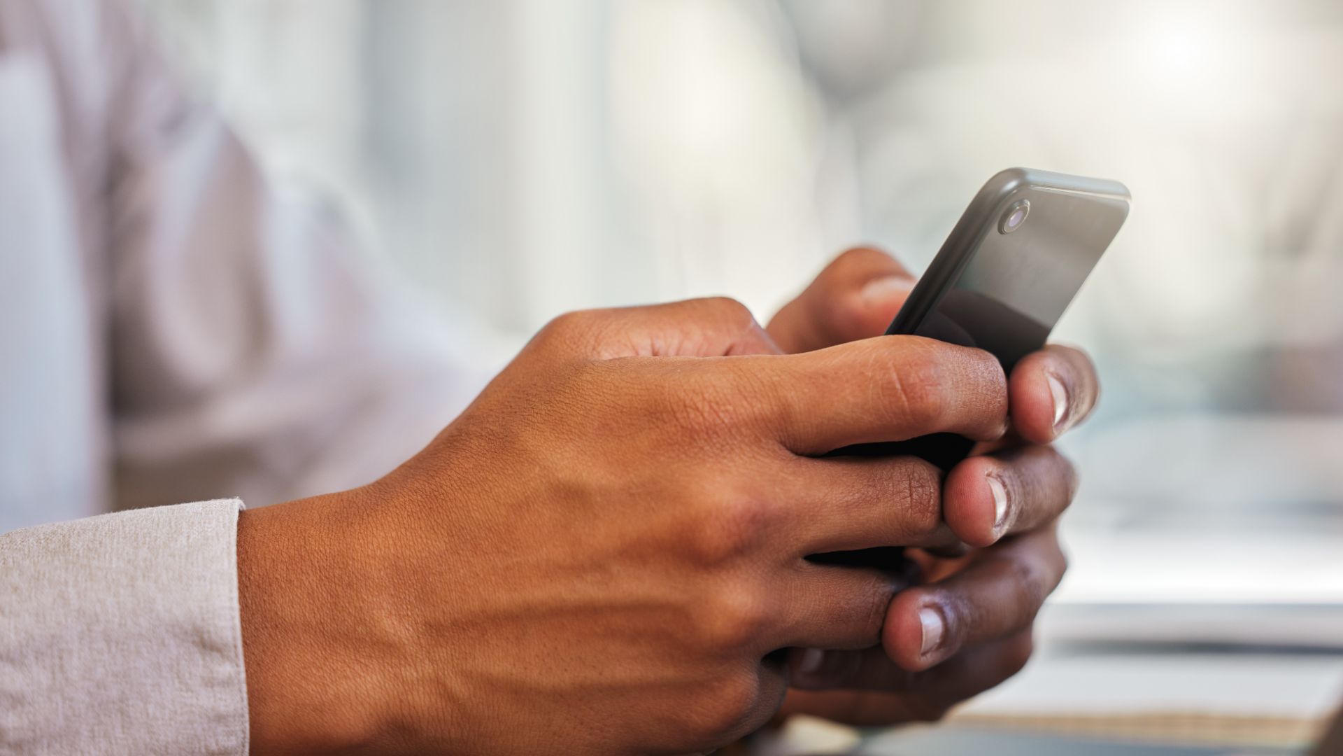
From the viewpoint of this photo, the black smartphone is 29.7 cm away.
